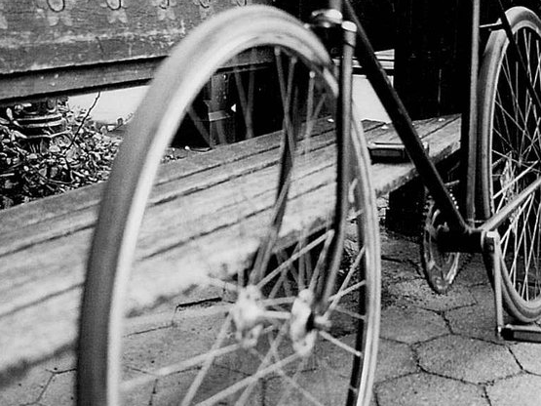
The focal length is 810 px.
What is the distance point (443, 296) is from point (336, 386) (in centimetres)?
87

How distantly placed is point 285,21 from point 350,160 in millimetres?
345

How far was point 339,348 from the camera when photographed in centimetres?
259

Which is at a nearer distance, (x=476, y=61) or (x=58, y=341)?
(x=58, y=341)

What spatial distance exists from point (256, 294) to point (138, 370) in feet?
4.04

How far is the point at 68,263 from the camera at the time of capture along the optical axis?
1.28 meters

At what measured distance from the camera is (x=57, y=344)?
3.39 ft

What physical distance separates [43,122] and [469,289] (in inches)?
83.0

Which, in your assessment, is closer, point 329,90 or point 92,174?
point 329,90

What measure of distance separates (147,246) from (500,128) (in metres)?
2.07

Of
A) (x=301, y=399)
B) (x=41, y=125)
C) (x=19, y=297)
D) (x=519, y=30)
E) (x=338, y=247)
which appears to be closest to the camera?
(x=19, y=297)

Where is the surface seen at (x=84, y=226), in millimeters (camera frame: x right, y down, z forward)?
(-344, 44, 1467)

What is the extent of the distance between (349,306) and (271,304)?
155cm

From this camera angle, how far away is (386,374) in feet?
8.01

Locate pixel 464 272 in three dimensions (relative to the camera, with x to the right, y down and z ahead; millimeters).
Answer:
(784, 285, 3339)

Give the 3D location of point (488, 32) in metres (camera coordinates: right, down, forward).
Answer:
(0.87, -0.68, 3.34)

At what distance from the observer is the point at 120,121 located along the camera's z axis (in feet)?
16.2

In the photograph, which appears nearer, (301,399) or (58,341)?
(58,341)

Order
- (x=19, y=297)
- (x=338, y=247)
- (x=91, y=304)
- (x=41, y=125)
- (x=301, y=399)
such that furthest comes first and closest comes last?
(x=41, y=125) > (x=301, y=399) > (x=338, y=247) > (x=19, y=297) > (x=91, y=304)

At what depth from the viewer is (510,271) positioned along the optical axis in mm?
2712

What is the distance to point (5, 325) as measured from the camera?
106 cm

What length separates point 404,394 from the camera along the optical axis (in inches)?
91.0

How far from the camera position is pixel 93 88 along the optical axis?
2.02m
